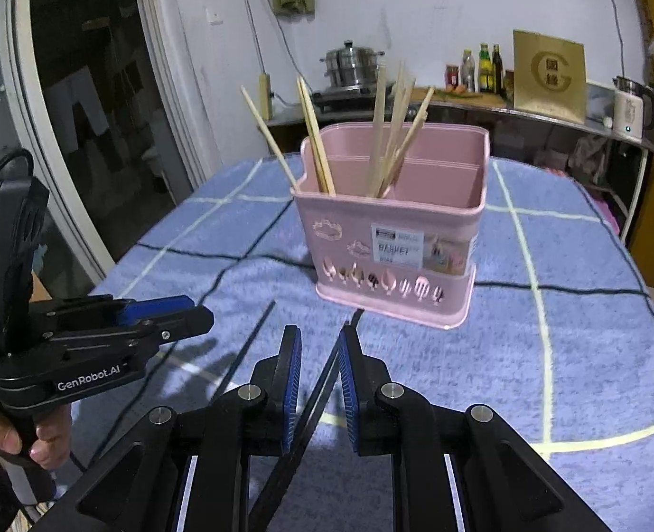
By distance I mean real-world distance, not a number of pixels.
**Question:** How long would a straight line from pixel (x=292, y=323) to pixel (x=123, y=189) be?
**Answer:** 3.625 metres

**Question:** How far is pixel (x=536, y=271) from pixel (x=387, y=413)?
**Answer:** 0.267 metres

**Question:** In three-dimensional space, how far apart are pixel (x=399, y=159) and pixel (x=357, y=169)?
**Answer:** 0.038 metres

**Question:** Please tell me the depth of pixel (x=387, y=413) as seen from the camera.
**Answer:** 0.073 metres

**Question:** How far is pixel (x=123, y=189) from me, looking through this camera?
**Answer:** 2.794 metres

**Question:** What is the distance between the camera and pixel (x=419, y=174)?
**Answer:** 0.205 metres

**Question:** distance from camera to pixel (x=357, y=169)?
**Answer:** 0.229 metres

